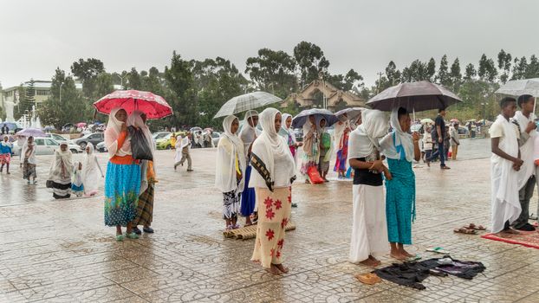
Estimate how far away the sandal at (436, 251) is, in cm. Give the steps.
Endpoints: (426, 248), (449, 252)
Real size ~ 27.1 cm
Size in the image = sqrt((449 - 426)**2 + (252 - 248)**2) = 23 px
Focal length ~ 480 px
Depth = focal length * real size / size in the image = 480 * 27.1 / 23 = 565.6 cm
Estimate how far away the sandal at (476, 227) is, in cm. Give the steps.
Endpoints: (463, 226), (486, 229)
Real size ~ 31.4 cm
Size in the image = sqrt((486 - 463)**2 + (229 - 226)**2) = 23 px
Depth = focal length * real size / size in the image = 480 * 31.4 / 23 = 655.3 cm
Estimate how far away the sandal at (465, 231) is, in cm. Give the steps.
Endpoints: (453, 230), (477, 232)
Real size ~ 32.5 cm
Size in the image = sqrt((477 - 453)**2 + (232 - 230)**2) = 24 px
Depth = focal length * real size / size in the image = 480 * 32.5 / 24 = 650.0 cm
